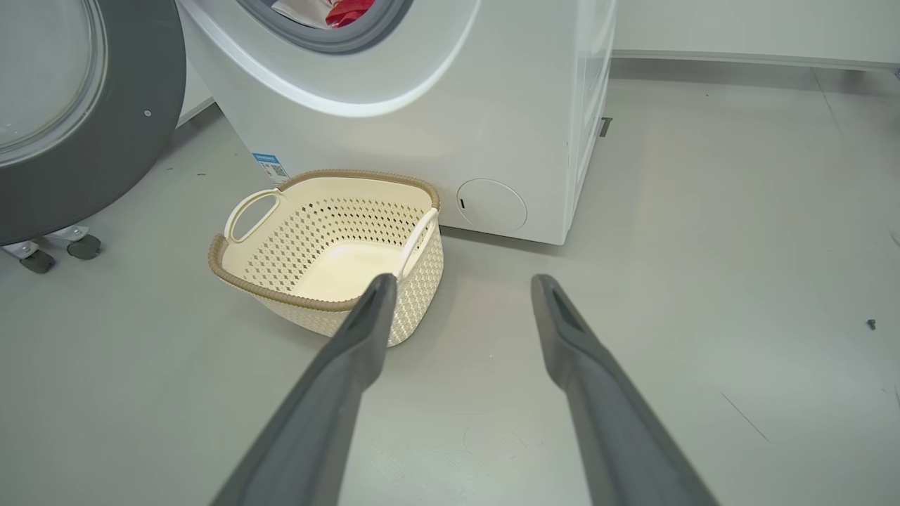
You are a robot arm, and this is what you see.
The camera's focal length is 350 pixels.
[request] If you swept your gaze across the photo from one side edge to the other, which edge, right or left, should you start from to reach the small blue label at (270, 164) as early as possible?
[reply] Left
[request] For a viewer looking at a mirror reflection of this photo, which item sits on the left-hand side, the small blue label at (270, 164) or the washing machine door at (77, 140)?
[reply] The small blue label
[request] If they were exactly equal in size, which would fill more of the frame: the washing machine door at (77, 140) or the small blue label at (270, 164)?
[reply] The washing machine door
